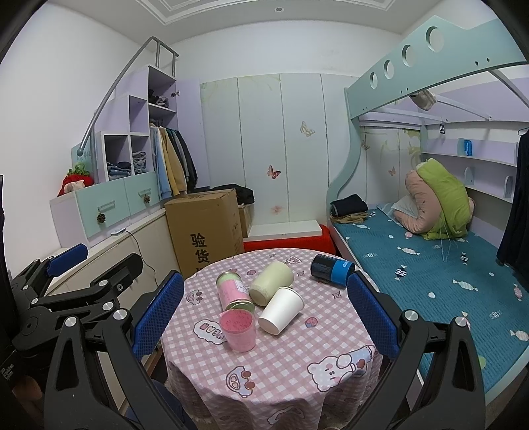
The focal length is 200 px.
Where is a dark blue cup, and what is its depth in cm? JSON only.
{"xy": [331, 273], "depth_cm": 48.7}
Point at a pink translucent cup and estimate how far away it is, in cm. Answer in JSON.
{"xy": [239, 331], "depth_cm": 30.9}
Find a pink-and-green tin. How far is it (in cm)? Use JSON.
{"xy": [233, 294], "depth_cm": 41.4}
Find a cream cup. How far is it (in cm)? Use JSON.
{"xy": [271, 283], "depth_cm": 45.2}
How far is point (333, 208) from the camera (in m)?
1.71
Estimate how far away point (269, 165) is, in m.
1.85
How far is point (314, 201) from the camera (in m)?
1.92
